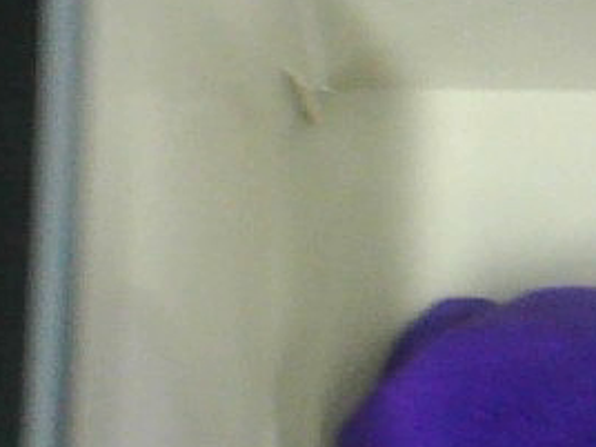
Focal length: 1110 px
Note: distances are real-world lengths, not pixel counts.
The estimated distance from point (210, 359) to point (461, 312) is 8.5cm.
Point (568, 254) lies at a distance from point (561, 203) of about 1.7cm.
The camera sees point (461, 312) at a depth of 36.0cm.
